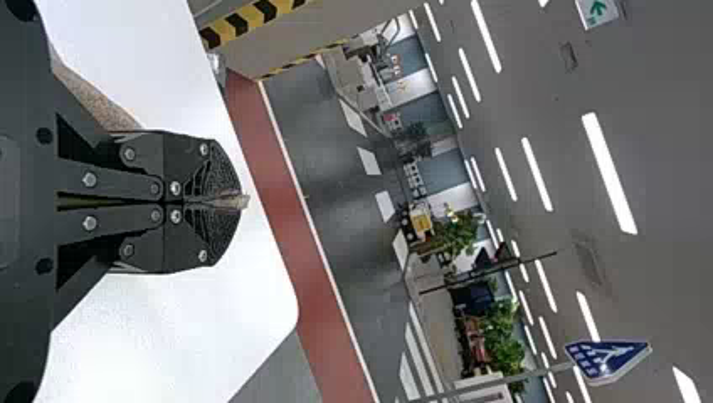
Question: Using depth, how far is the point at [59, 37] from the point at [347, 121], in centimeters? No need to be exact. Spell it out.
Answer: six hundred forty-eight centimetres

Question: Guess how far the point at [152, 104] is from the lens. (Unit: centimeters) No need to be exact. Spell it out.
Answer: thirty-six centimetres

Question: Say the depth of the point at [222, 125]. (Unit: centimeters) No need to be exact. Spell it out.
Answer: forty-seven centimetres

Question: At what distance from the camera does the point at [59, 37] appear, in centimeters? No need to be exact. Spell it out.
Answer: twenty-nine centimetres

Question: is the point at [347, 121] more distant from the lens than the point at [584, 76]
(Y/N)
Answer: Y

